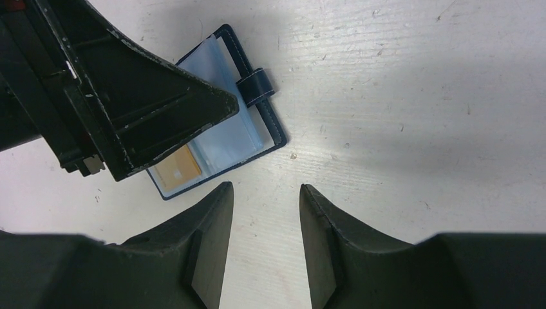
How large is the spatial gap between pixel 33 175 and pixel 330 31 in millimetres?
441

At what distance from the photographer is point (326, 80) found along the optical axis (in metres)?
0.200

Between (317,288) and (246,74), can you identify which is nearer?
(317,288)

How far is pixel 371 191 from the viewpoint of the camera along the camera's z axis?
208 millimetres

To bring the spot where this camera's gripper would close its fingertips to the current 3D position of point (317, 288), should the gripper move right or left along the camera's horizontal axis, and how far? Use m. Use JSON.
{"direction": "right", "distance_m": 0.019}

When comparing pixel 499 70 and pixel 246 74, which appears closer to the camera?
pixel 499 70

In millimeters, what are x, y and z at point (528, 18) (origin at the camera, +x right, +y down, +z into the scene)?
(139, -73, 150)

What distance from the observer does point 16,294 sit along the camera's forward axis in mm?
30

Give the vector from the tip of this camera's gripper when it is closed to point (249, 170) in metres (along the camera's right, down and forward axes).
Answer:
(-0.016, -0.004, 0.096)

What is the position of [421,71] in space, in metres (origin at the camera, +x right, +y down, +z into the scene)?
(0.095, -0.052, 0.175)

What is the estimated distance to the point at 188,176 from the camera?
264 mm

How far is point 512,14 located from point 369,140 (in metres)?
0.103

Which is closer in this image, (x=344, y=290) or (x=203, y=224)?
(x=344, y=290)

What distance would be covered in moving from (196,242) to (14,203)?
20.94 inches

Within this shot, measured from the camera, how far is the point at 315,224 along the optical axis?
9.5 cm

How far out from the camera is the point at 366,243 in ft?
0.228

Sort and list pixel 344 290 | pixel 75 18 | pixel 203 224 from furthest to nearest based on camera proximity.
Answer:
pixel 75 18 → pixel 203 224 → pixel 344 290

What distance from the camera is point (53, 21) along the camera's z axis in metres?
0.110

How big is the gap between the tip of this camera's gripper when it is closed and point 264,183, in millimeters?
94

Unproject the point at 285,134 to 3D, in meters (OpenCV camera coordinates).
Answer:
(0.012, -0.016, 0.223)

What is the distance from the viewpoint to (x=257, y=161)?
0.240 meters

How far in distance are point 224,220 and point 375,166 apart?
12.9cm

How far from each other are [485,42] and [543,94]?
0.043m

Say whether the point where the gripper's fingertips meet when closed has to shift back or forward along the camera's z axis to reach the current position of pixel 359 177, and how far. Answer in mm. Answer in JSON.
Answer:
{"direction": "forward", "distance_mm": 60}

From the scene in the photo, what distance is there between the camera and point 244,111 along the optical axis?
0.219 meters

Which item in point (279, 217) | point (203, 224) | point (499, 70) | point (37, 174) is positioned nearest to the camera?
point (203, 224)

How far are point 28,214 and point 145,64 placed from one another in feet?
1.463
